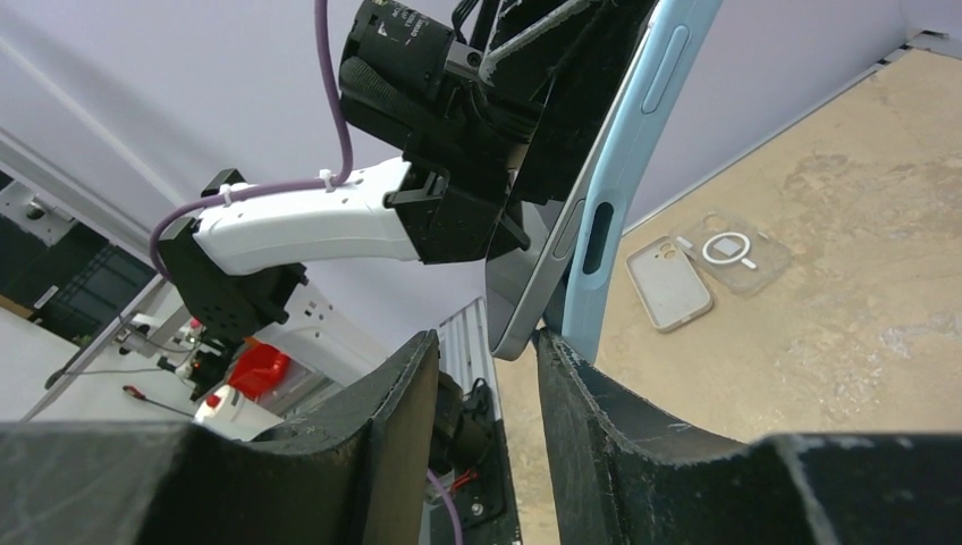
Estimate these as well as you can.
Prompt: What would you say the width of the phone case at (673, 290) is?
[A] 16.2 centimetres
[B] 3.5 centimetres
[C] 7.5 centimetres
Response: [C]

